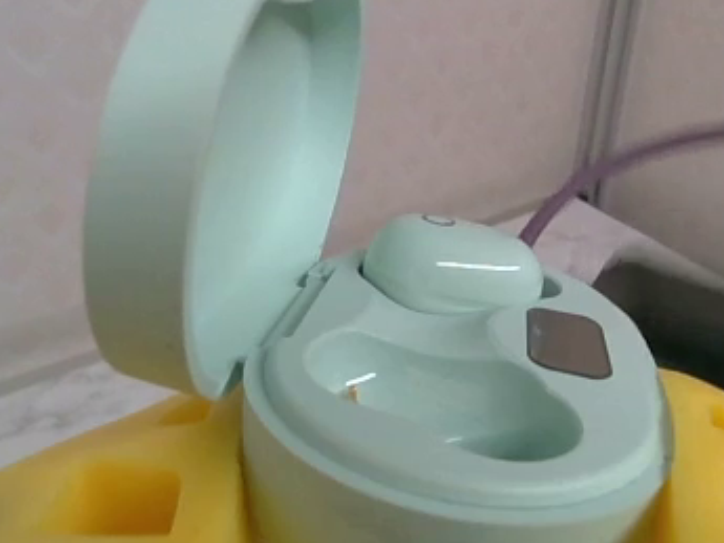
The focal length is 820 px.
Figure out the length of the pale green earbud at (450, 263).

close to 20 millimeters

What's the distance between the pale green earbud at (450, 263) and the open charging case at (443, 493)?

35 millimeters or so.

which one is more distant the open charging case at (443, 493) or the pale green earbud at (450, 263)

The pale green earbud is deeper.

